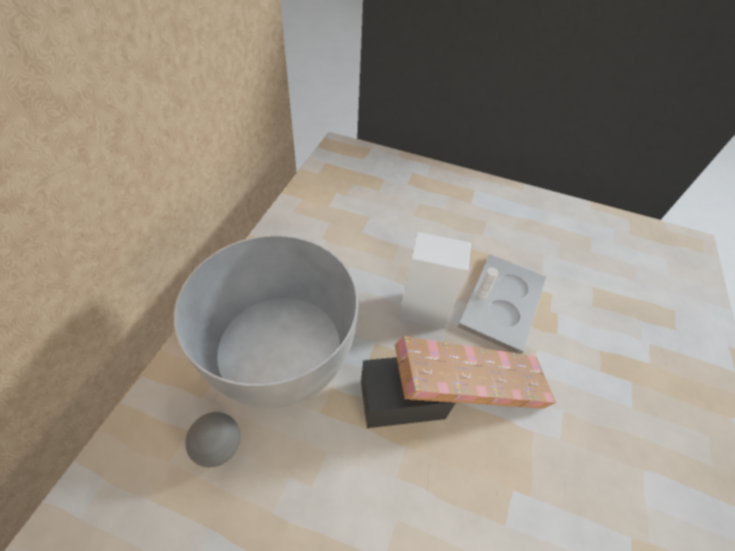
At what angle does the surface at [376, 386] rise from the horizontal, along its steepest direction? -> 0 deg
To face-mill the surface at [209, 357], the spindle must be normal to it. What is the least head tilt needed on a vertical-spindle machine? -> 70 deg
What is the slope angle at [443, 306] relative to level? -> 90 deg
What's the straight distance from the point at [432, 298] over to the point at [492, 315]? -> 12 centimetres
